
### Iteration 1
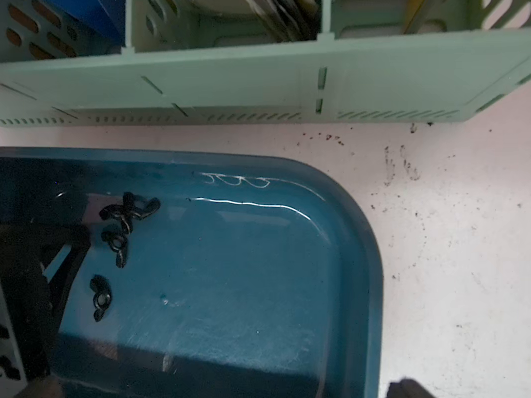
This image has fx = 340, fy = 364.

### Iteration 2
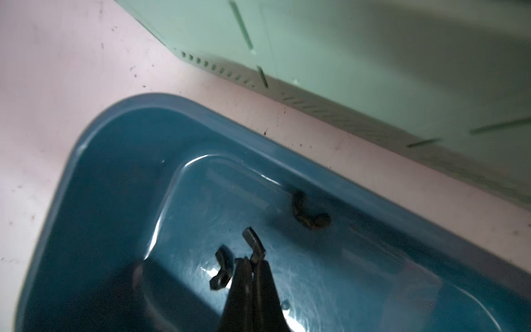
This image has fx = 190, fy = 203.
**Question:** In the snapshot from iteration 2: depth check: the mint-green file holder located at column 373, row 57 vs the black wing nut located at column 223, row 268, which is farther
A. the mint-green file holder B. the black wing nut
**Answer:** B. the black wing nut

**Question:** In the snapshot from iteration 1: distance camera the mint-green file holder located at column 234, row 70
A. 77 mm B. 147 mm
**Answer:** B. 147 mm

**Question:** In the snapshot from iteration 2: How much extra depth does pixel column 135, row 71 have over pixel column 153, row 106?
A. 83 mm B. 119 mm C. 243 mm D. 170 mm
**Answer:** A. 83 mm

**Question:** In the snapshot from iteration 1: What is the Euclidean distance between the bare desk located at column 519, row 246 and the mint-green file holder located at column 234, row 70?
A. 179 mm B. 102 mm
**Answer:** A. 179 mm

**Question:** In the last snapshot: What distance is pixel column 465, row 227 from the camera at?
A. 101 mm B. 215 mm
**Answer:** A. 101 mm

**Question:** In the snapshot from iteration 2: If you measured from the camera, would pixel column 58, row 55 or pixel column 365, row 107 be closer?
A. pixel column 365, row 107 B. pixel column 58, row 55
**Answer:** A. pixel column 365, row 107

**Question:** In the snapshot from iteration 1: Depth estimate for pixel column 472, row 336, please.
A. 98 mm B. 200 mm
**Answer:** B. 200 mm

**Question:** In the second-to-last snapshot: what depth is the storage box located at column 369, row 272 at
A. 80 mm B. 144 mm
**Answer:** B. 144 mm

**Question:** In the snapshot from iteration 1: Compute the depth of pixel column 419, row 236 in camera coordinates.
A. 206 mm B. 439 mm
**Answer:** A. 206 mm

